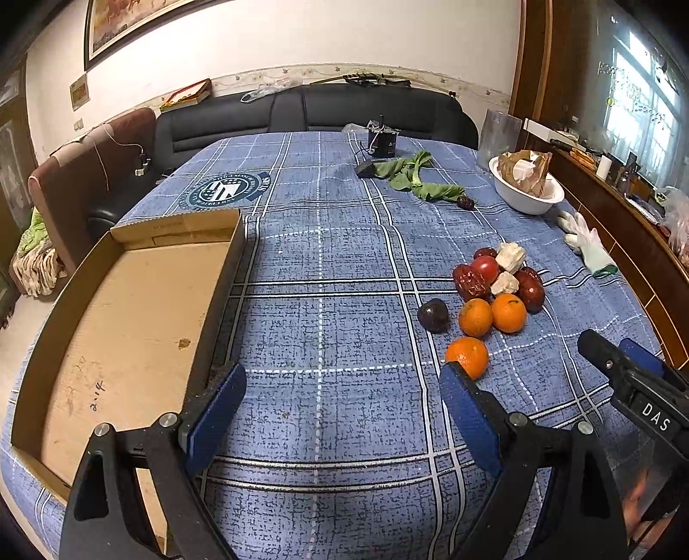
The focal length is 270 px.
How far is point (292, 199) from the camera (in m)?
0.34
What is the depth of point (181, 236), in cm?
26.2
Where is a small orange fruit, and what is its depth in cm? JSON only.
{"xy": [467, 350], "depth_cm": 16.4}
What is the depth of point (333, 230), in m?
0.28
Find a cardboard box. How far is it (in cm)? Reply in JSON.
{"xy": [128, 337], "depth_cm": 17.6}
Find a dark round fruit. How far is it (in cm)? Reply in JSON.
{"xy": [434, 315], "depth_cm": 19.4}
